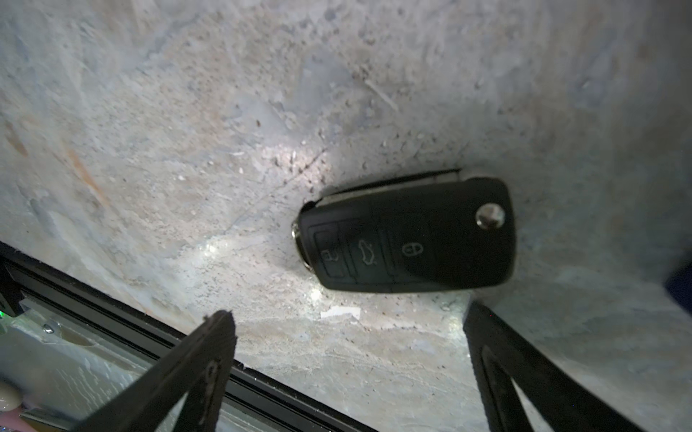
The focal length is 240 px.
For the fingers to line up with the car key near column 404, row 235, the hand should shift 16mm to the right.
